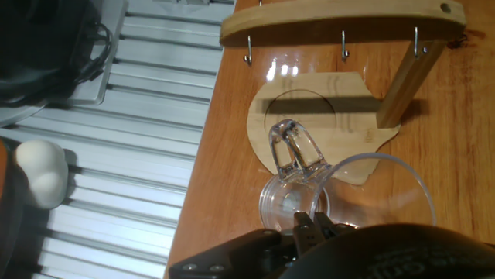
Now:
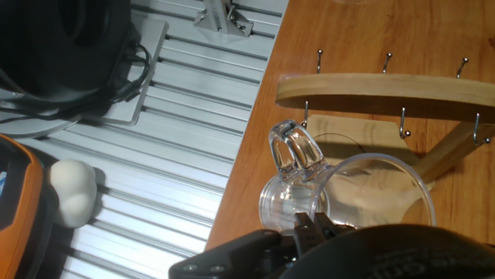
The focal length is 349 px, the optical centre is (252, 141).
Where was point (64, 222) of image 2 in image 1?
[37, 203]
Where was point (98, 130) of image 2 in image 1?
[66, 113]
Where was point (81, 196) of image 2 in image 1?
[50, 175]
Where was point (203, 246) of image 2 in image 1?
[179, 213]
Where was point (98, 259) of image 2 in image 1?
[75, 236]
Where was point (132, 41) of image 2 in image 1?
[92, 20]
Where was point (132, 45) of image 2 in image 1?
[92, 24]
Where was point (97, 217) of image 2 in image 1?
[72, 196]
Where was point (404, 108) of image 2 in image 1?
[343, 32]
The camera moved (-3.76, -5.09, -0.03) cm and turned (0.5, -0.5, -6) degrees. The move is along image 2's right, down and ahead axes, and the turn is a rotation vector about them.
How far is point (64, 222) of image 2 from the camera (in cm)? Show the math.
Same point in image 1: (37, 203)
Lens distortion: small
Without the rotation = (37, 203) rotated by (-0.5, 0.5, 6) degrees = (35, 183)
Parallax in y = 183 − 222 = -39 px
Pixels from centre = 183 − 141 = 42 px
Depth = (focal length × move down − pixels from centre × move ahead) ÷ parallax = (349 × (-5.09) − 42 × (-0.03)) ÷ (-39) = (-1776.41 − (-1.26)) ÷ (-39) = -1775.15 ÷ (-39) = 45.5 cm
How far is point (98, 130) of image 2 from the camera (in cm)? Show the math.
Same point in image 1: (66, 113)
Lens distortion: small
Without the rotation = (66, 113) rotated by (-0.5, 0.5, 6) degrees = (74, 97)
Parallax in y = 97 − 130 = -33 px
Pixels from centre = 97 − 141 = -44 px
Depth = (focal length × move down − pixels from centre × move ahead) ÷ parallax = (349 × (-5.09) − (-44) × (-0.03)) ÷ (-33) = (-1776.41 − 1.32) ÷ (-33) = -1777.73 ÷ (-33) = 53.9 cm
